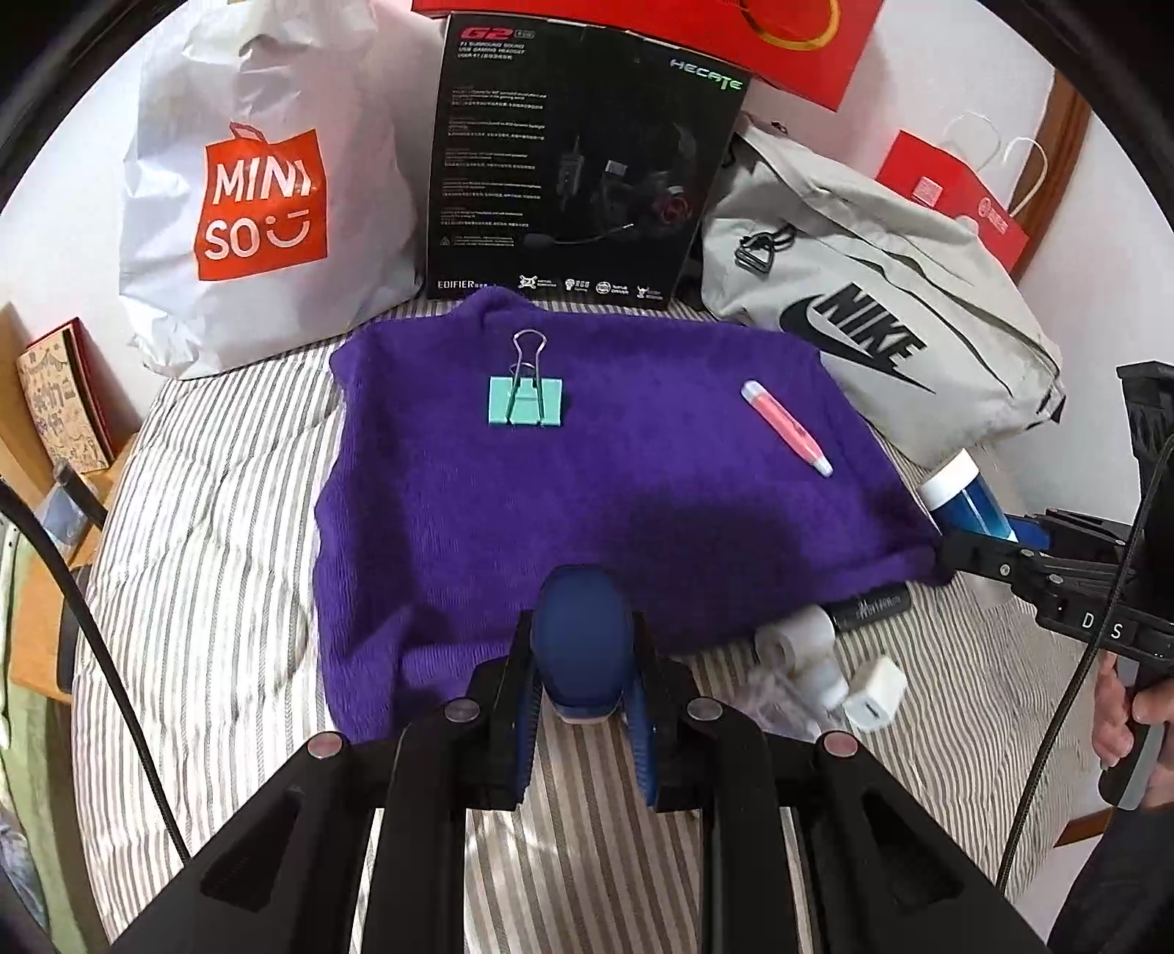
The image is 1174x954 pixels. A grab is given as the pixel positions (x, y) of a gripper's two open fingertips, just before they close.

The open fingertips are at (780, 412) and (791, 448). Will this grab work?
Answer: No

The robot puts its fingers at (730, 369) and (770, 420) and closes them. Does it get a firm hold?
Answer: No

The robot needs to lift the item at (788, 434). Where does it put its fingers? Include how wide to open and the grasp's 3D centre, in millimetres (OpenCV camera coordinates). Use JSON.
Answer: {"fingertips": [[764, 437], [804, 423]], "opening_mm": 50, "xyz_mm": [146, -57, 293]}

